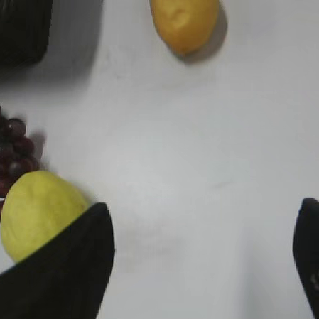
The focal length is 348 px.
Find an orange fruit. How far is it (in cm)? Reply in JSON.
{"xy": [184, 23], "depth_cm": 30.4}
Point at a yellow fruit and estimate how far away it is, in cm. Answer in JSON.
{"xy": [38, 214], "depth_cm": 25.1}
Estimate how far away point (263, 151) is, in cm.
30.0
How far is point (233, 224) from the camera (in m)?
0.287
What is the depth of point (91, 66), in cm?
34.1
